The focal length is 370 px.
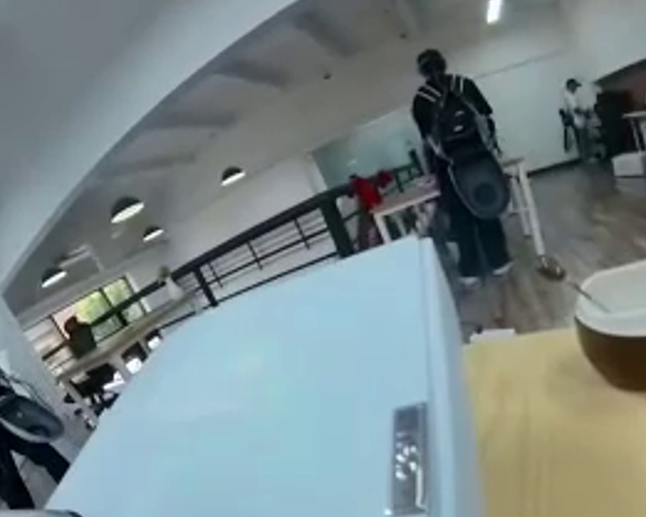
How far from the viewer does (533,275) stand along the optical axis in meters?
2.49

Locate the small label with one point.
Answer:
(409,458)

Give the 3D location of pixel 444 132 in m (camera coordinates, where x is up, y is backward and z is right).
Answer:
(0.845, -2.455, 0.773)

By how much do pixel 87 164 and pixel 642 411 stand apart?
390.8 cm

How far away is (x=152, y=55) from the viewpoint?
2734 millimetres

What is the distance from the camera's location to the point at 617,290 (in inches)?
10.50

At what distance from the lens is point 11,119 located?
3.40 meters

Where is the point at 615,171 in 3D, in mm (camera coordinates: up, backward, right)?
(1524, -4872, 4201)

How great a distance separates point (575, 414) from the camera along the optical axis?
0.24 meters

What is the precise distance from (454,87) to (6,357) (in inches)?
242.40

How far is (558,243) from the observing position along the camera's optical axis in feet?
9.76

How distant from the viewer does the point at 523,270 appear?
2.64 m

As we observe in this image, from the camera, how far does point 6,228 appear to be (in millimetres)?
3903

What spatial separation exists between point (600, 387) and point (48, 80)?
4.40 m
